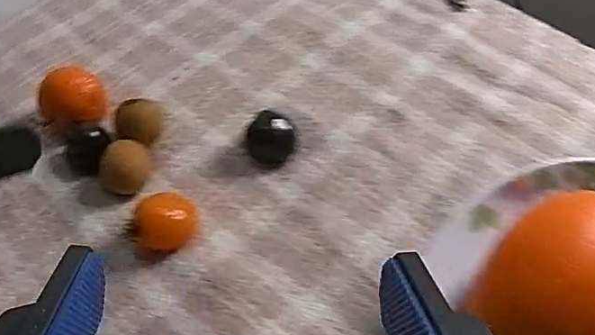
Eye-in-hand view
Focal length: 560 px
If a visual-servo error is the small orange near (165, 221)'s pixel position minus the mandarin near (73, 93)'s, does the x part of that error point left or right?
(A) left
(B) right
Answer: B
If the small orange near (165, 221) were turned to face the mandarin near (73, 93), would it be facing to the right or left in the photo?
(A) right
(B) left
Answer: B
